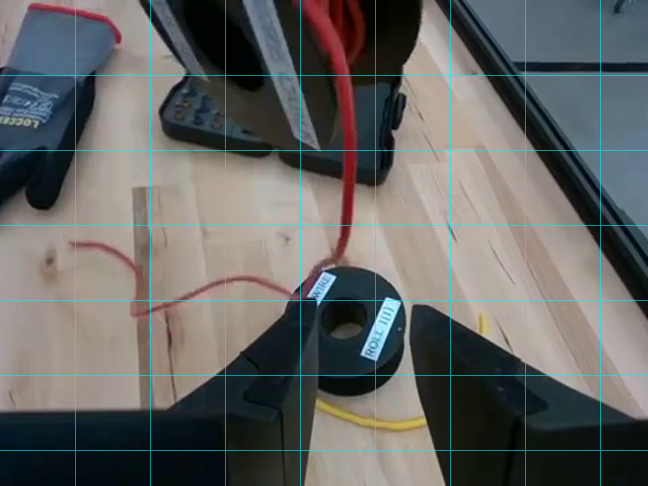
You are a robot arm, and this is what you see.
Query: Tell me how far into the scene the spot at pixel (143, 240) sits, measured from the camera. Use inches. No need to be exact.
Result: 12
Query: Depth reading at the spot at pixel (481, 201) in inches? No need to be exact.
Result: 14
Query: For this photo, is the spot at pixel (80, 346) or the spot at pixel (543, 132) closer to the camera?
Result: spot at pixel (80, 346)
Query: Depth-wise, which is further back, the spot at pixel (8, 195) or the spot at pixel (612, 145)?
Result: spot at pixel (612, 145)
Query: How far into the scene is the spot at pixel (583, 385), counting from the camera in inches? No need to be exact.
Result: 11
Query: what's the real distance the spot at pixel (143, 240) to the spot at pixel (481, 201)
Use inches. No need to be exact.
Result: 10
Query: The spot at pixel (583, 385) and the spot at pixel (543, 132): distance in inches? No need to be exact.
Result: 9
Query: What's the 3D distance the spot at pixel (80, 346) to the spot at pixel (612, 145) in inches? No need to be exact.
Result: 80
